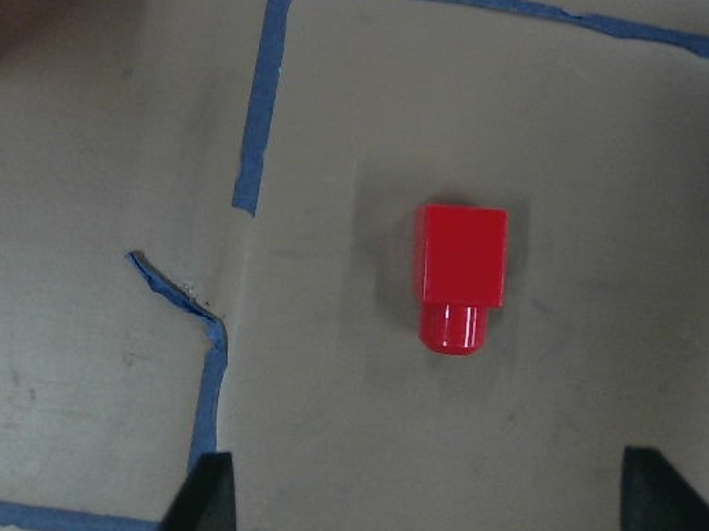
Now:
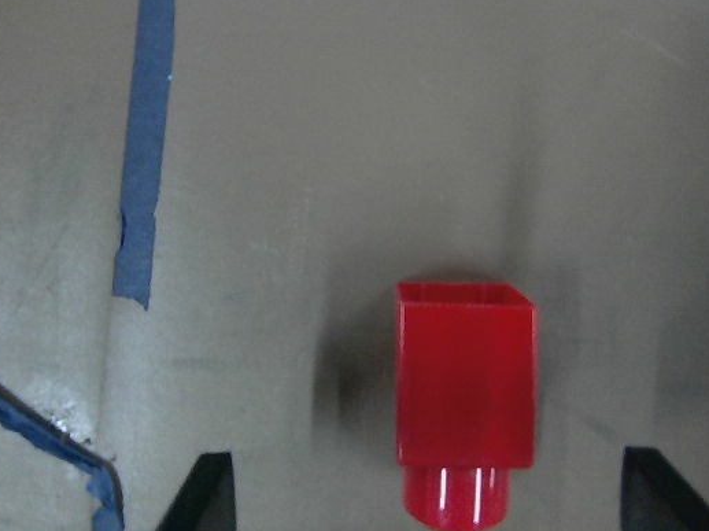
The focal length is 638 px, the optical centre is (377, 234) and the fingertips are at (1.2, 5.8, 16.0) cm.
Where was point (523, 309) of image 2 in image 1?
[499, 210]
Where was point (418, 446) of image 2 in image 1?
[435, 289]
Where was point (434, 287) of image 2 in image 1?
[444, 202]
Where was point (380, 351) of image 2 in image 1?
[403, 252]
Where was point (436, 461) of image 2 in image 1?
[445, 299]
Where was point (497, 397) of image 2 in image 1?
[481, 261]
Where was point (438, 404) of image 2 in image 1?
[447, 264]
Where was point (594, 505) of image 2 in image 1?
[536, 356]
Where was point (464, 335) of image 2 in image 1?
[464, 224]
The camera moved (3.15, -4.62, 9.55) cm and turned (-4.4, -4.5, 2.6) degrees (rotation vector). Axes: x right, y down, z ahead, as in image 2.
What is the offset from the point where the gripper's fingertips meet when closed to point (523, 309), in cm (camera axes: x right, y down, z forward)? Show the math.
Match in image 1: (499, 210)
Lens distortion: small
Corrected for the turn = (499, 210) rotated by (4.4, 4.5, -2.6) degrees = (550, 153)
Shift in y = 153 − 309 = -156 px
Pixels from centre = 153 − 234 = -81 px
Depth = (focal length × move down − pixels from centre × move ahead) ÷ shift = (638 × (-4.62) − (-81) × 9.55) ÷ (-156) = (-2947.56 − (-773.55)) ÷ (-156) = -2174.01 ÷ (-156) = 13.9 cm
Right of the camera = (x − centre x) × depth ÷ focal length = (523 − 377) × 13.9 ÷ 638 = 3.2 cm
Down from the camera = (y − centre y) × depth ÷ focal length = (309 − 234) × 13.9 ÷ 638 = 1.6 cm
From the fingertips = (right, down, depth) − fingertips = (3.2, 1.6, 13.9) − (1.2, 5.8, 16.0) = (2.0, -4.2, -2.1) cm
Between the fingers? no
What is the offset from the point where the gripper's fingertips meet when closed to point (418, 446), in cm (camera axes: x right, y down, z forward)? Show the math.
Match in image 1: (435, 289)
Lens distortion: small
Corrected for the turn = (435, 289) rotated by (4.4, 4.5, -2.6) degrees = (487, 236)
Shift in y = 236 − 446 = -210 px
Pixels from centre = 236 − 234 = 2 px
Depth = (focal length × move down − pixels from centre × move ahead) ÷ shift = (638 × (-4.62) − 2 × 9.55) ÷ (-210) = (-2947.56 − 19.1) ÷ (-210) = -2966.66 ÷ (-210) = 14.1 cm
Right of the camera = (x − centre x) × depth ÷ focal length = (418 − 377) × 14.1 ÷ 638 = 0.9 cm
Down from the camera = (y − centre y) × depth ÷ focal length = (446 − 234) × 14.1 ÷ 638 = 4.7 cm
From the fingertips = (right, down, depth) − fingertips = (0.9, 4.7, 14.1) − (1.2, 5.8, 16.0) = (-0.3, -1.1, -1.9) cm
Between the fingers? maybe
